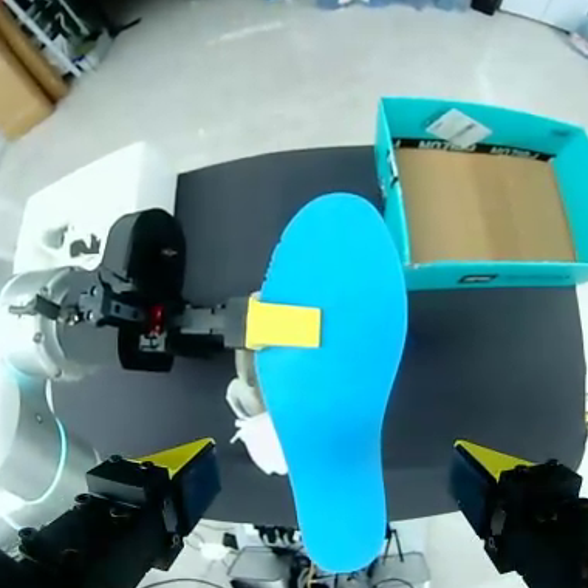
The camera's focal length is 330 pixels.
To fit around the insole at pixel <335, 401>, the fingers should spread 7.8 cm.
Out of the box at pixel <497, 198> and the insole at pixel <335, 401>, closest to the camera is the insole.
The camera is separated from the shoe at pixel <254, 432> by 47.1 cm.
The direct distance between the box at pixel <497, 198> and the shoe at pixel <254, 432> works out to 60.0 cm.
